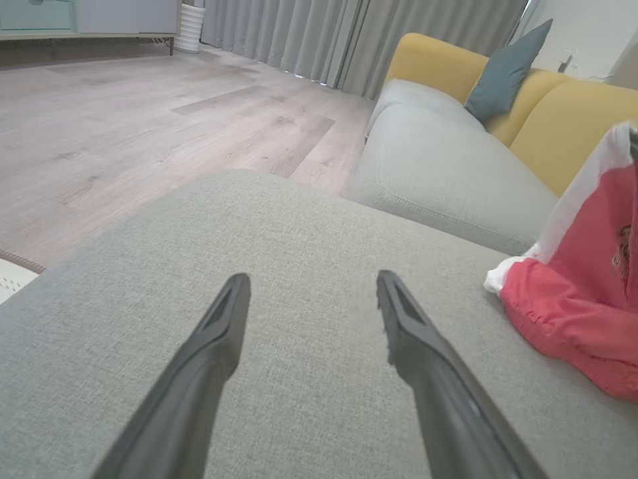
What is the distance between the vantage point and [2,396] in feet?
0.549

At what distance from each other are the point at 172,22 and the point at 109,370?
9.984 feet

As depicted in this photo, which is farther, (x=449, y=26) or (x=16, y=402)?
(x=449, y=26)

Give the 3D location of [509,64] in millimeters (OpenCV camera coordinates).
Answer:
(956, -881, 1653)

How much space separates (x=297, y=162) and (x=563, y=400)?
1.392 meters

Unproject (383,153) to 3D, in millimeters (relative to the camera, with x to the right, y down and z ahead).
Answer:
(163, -219, 843)

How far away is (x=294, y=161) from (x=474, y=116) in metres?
1.070

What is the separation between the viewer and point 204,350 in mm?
74

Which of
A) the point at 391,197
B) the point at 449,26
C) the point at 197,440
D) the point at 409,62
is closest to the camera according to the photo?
the point at 197,440

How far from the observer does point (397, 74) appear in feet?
8.646

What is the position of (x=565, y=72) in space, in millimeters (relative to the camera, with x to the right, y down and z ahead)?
(1410, -956, 1869)

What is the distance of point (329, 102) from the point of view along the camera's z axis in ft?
9.258

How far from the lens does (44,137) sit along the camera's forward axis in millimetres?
1092

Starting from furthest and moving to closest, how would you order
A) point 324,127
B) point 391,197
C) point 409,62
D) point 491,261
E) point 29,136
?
point 409,62, point 324,127, point 29,136, point 391,197, point 491,261

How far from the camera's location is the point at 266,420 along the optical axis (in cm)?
18.7

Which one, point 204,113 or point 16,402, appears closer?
point 16,402

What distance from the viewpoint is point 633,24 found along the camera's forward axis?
55.80 inches

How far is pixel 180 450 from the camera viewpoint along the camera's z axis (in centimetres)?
5.5

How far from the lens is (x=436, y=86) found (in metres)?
2.567

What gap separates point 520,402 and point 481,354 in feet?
0.142

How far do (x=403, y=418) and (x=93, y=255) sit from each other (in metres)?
0.280

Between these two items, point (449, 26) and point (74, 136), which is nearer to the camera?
point (74, 136)

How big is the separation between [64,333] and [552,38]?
9.764 ft
